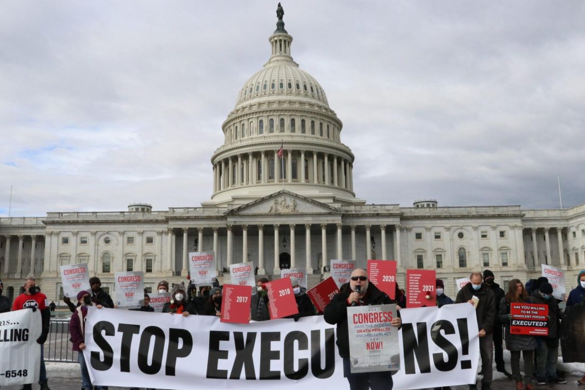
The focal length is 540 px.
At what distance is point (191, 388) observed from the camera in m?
12.2

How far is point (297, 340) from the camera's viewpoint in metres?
12.3

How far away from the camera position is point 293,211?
70.0m

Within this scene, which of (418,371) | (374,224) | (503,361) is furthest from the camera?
(374,224)

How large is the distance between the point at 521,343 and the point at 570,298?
2230mm

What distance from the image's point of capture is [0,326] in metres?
12.9

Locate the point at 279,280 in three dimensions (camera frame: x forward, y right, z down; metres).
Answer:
(12.99, -0.31, 2.07)

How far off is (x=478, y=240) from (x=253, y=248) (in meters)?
30.7

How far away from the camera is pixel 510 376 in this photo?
567 inches

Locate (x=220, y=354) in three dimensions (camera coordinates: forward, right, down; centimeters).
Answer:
(1242, -166, 368)

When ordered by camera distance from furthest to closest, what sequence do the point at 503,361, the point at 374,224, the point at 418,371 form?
the point at 374,224
the point at 503,361
the point at 418,371

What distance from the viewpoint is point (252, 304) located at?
15.0 metres

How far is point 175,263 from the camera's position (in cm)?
7285

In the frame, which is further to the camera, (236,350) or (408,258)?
(408,258)

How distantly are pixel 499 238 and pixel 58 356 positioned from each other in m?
66.2

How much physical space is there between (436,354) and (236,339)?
4.55 m

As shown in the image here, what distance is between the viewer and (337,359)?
12113 mm

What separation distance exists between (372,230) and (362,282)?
66507mm

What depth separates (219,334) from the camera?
12.6 meters

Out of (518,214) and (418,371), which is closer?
(418,371)

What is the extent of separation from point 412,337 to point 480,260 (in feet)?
216

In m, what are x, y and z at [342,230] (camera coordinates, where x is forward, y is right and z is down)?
(73.22, 6.70, 4.87)
